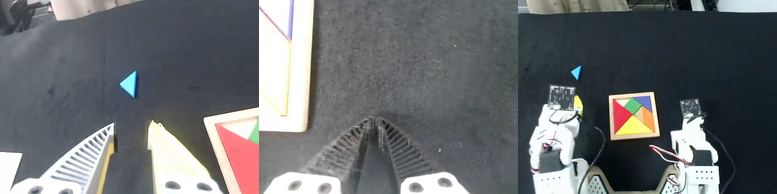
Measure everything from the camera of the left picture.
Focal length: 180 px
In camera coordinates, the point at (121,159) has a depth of 240 mm.
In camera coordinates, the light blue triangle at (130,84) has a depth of 291 mm.
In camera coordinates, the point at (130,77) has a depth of 298 mm.
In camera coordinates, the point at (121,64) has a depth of 322 mm.
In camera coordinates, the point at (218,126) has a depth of 223 mm.
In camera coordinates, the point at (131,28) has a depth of 362 mm.
